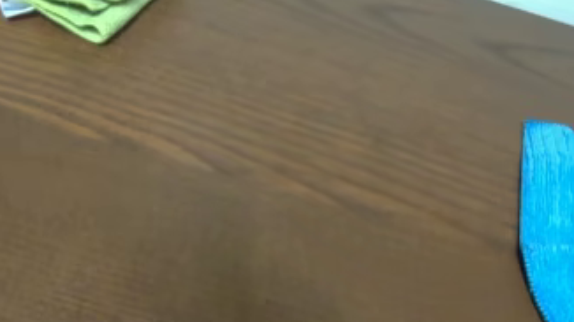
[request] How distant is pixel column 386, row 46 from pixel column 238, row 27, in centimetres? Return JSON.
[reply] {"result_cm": 12.2}
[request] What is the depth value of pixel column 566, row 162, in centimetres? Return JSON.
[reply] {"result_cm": 40.5}
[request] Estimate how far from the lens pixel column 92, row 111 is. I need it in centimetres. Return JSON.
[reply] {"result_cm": 32.6}
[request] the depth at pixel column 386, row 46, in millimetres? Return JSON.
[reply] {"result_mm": 468}
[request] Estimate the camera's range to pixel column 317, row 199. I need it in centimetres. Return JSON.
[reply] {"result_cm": 32.3}
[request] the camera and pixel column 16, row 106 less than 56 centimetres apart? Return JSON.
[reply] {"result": true}
